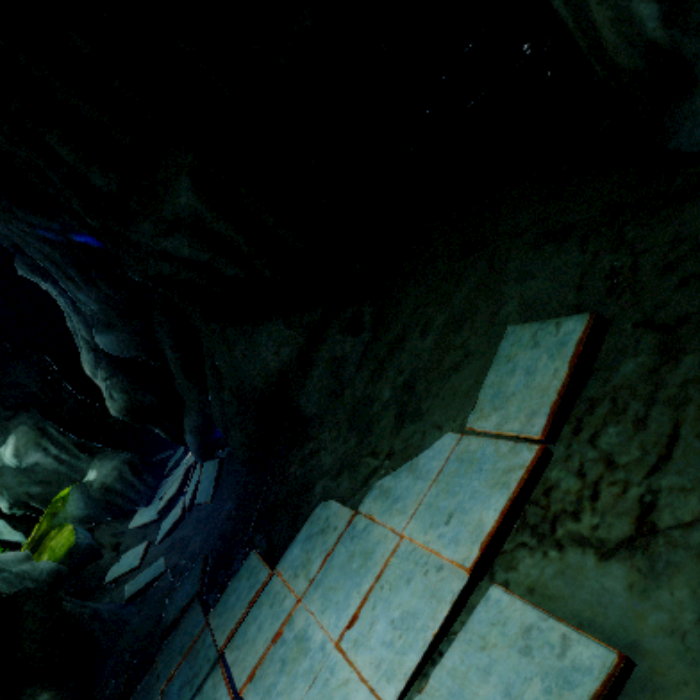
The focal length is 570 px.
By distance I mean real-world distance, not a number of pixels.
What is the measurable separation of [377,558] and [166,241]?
450 cm

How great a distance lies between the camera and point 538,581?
103 inches

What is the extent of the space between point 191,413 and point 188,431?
0.49m

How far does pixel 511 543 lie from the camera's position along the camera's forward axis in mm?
2883

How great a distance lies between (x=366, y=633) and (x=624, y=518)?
1.64 meters

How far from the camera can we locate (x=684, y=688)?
189 centimetres

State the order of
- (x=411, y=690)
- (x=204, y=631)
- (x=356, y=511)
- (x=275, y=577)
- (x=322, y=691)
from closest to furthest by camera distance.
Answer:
(x=411, y=690) < (x=322, y=691) < (x=356, y=511) < (x=275, y=577) < (x=204, y=631)

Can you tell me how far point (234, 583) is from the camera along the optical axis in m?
5.28

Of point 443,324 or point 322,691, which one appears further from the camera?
point 443,324

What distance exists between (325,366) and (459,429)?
8.06 feet

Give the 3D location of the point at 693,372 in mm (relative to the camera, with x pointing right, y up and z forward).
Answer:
(1660, -124, 2720)

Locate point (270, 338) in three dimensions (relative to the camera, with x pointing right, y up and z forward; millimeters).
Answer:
(-868, 76, 6409)

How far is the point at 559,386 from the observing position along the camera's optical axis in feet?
10.4

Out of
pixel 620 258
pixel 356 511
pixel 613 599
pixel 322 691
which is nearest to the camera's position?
pixel 613 599

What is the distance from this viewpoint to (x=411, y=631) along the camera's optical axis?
291 centimetres

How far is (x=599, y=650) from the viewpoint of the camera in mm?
2087

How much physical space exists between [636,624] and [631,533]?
0.42 meters

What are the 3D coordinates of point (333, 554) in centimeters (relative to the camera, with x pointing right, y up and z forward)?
(-13, -158, 419)

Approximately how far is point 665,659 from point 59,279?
987 cm

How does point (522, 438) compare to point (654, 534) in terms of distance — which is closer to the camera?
point (654, 534)

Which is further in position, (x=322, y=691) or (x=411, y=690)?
(x=322, y=691)

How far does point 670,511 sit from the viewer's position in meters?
2.37

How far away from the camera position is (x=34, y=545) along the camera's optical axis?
11.8 metres
